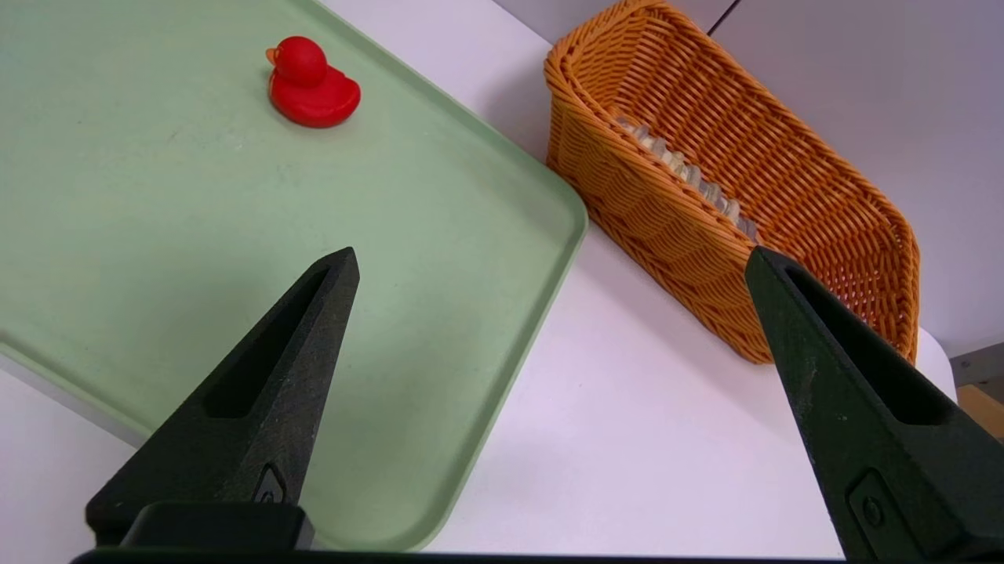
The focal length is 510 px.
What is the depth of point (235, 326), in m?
0.234
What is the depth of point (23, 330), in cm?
20.0
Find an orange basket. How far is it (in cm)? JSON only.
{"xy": [639, 67], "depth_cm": 42.3}
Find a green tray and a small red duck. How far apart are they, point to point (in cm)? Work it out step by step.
Green tray: at (179, 198), depth ~ 25.0 cm
Small red duck: at (315, 95), depth ~ 29.0 cm
Offset in the image plane ~ 8.5 cm
Depth offset = 29.0 - 25.0 = 4.0 cm
Straight-line distance = sqrt(offset in the image plane**2 + depth offset**2) = sqrt(8.5**2 + 4.0**2) = 9.4 cm
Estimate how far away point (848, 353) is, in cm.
8.6
